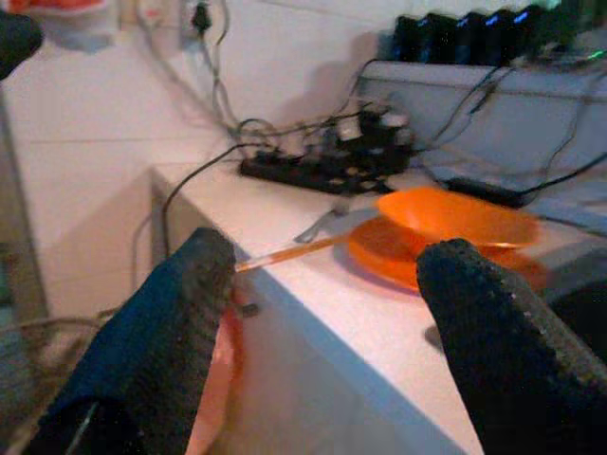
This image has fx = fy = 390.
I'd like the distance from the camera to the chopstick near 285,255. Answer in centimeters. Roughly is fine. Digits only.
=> 45
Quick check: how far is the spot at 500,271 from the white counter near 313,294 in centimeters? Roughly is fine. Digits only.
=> 32
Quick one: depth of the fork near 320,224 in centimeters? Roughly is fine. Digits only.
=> 56
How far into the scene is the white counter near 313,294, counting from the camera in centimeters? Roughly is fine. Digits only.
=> 39
